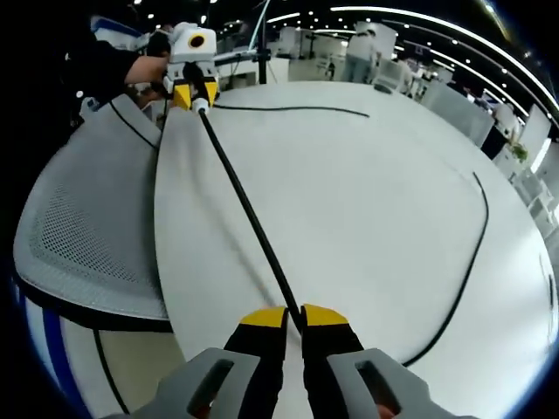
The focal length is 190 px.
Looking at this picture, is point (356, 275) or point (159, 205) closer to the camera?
point (356, 275)

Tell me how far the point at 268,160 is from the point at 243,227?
0.384 ft

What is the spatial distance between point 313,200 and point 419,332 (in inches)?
7.48

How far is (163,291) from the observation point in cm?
14.0

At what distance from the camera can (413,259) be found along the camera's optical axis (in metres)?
0.166

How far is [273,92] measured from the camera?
482mm

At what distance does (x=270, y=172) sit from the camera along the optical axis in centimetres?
24.0

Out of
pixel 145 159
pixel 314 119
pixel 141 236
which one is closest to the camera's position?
pixel 141 236

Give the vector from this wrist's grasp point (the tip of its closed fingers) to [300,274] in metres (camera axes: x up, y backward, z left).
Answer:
(0.010, -0.033, -0.009)

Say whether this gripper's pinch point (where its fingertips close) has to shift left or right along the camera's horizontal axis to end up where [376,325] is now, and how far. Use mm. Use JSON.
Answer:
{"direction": "right", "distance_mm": 75}

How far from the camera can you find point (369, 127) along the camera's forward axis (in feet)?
1.171

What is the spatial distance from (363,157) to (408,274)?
0.197 metres

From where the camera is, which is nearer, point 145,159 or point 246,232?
point 246,232

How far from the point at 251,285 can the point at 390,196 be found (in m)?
0.206

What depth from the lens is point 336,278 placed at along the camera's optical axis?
157 mm

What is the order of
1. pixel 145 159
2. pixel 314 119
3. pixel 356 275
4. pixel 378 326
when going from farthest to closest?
pixel 314 119, pixel 145 159, pixel 356 275, pixel 378 326

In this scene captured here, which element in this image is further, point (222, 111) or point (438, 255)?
point (222, 111)

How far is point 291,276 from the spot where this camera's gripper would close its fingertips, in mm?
34

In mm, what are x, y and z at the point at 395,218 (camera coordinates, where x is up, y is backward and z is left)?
(-2, -200, -135)

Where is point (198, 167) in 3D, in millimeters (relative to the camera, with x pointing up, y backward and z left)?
(74, -248, 130)

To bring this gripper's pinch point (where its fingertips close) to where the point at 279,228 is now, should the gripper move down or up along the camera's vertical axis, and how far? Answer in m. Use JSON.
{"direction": "up", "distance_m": 0.050}

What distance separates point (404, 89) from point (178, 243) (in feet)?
11.719

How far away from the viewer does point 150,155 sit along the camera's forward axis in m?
0.285

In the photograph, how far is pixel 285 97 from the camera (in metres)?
0.453

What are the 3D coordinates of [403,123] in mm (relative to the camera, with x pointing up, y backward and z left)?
(275, -414, -345)

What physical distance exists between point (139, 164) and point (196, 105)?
169mm

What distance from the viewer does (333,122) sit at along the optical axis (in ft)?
1.154
